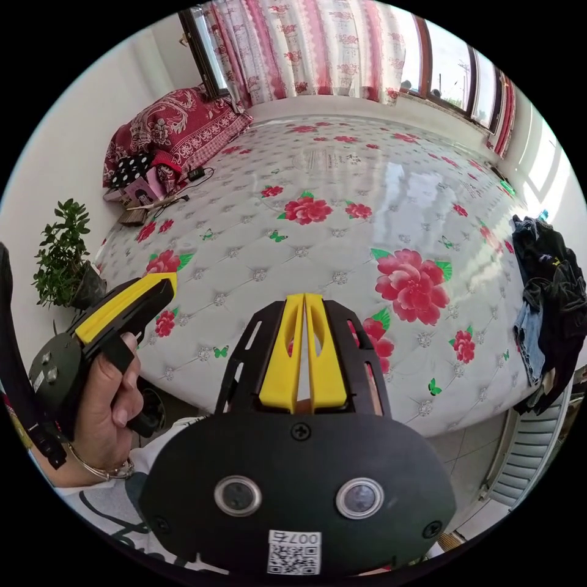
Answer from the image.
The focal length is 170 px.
For this photo, is the spot at (x=435, y=309) or the spot at (x=173, y=332) closer to the camera?
Answer:
spot at (x=435, y=309)
Find the distance between the spot at (x=281, y=230) and the camera. Measure in centimetres. A rough figure will do.
Answer:
51
At what distance from the camera does the spot at (x=371, y=159) appear, in centimetres? A rough figure will do.
Answer:
66
For this image, is the camera closer to the spot at (x=401, y=309) or not, when compared with the spot at (x=321, y=193)?
Answer:
yes
what is distance between the spot at (x=435, y=309) and the spot at (x=298, y=277)
Measure in centimetres. A rough figure will do.
Answer:
37
From where this photo was taken, how far away is the spot at (x=298, y=277), in centimetres? A rough figure will do.
Answer:
43
Please estimate how far the spot at (x=371, y=159) lies from the spot at (x=401, y=309). Measure in centimetres. A rough figure will do.
Answer:
83
